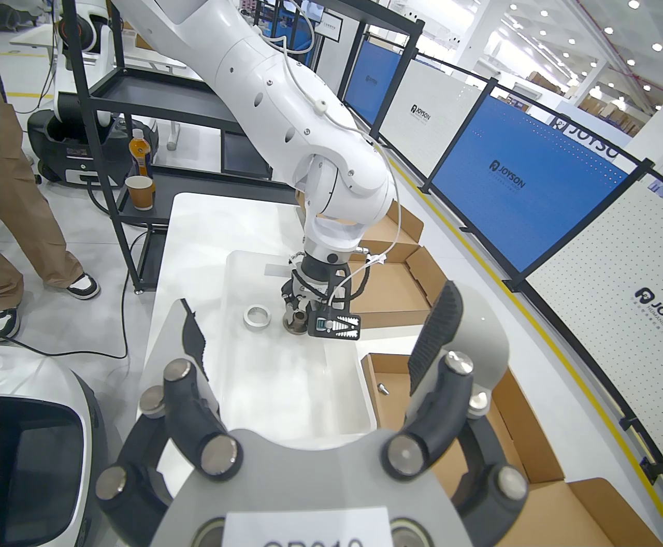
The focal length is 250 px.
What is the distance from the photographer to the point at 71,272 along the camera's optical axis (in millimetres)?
845

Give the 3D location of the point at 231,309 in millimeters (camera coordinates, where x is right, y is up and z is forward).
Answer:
(-153, -72, 438)

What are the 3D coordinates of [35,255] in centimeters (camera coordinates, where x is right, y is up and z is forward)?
(-91.2, 4.5, 76.8)

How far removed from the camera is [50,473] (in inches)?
16.75

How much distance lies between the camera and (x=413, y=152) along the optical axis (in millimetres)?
2738

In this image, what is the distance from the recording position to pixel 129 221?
0.78 m

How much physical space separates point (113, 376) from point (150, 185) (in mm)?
616

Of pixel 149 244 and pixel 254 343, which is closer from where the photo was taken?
pixel 254 343

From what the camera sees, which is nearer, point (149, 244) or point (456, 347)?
point (456, 347)

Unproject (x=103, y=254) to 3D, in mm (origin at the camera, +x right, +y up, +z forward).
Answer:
(-898, 59, 1034)

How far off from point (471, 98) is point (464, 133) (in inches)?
11.39

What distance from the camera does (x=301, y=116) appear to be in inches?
10.34

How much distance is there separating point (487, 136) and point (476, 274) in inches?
49.28

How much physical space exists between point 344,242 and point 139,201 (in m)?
0.79

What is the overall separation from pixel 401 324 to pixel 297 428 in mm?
294

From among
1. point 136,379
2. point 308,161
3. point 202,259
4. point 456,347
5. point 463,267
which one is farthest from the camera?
point 463,267

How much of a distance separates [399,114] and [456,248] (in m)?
1.95

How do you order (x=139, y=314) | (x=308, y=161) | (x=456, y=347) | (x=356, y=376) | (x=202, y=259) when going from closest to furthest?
(x=456, y=347), (x=308, y=161), (x=356, y=376), (x=202, y=259), (x=139, y=314)

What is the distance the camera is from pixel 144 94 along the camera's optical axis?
25.59 inches

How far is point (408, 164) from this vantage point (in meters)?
2.81

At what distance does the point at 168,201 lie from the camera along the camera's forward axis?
0.85 metres

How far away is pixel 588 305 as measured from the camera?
55.90 inches

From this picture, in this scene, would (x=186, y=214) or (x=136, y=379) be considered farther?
(x=136, y=379)
